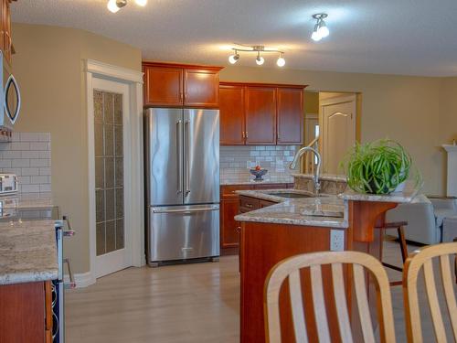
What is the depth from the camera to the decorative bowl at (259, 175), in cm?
611.1
